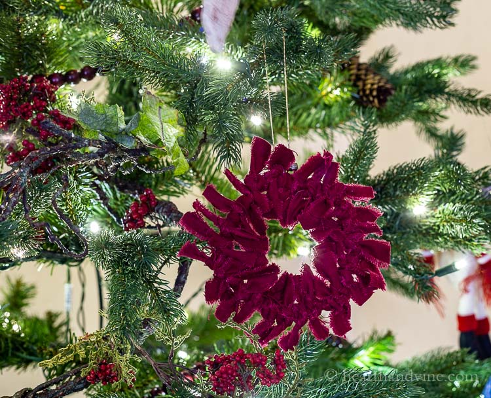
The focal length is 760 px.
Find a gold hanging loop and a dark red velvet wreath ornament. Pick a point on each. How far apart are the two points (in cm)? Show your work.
Gold hanging loop: at (285, 88), depth ≈ 45.4 cm
Dark red velvet wreath ornament: at (289, 207), depth ≈ 40.4 cm
Offset across the image ≈ 7.1 cm
Depth offset = 45.4 - 40.4 = 5.0 cm
Distance = sqrt(offset across the image^2 + depth offset^2) = sqrt(7.1^2 + 5.0^2) = 8.7 cm
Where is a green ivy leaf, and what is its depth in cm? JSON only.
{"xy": [159, 130], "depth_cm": 40.6}
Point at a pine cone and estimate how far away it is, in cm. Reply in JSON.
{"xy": [368, 84], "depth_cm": 58.9}
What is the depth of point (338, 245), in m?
0.401
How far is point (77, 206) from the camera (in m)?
0.445
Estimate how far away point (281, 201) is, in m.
0.406
